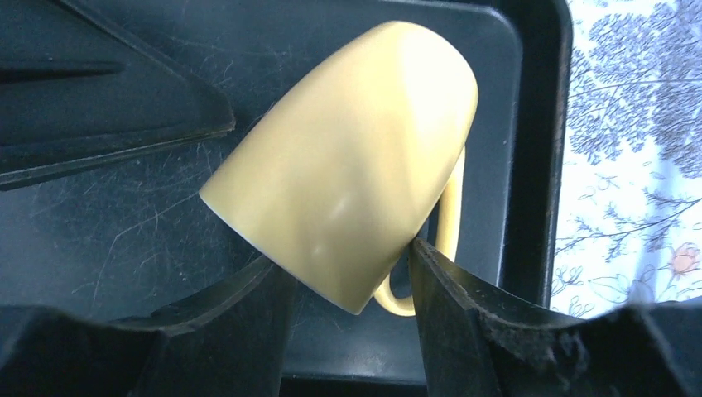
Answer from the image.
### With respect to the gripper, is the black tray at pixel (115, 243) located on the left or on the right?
left

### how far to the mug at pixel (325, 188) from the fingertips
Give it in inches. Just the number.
1.8

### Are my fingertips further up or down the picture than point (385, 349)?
up

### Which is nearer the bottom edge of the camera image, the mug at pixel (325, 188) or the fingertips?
the fingertips

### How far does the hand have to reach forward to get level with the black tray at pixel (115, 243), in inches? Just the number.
0.9

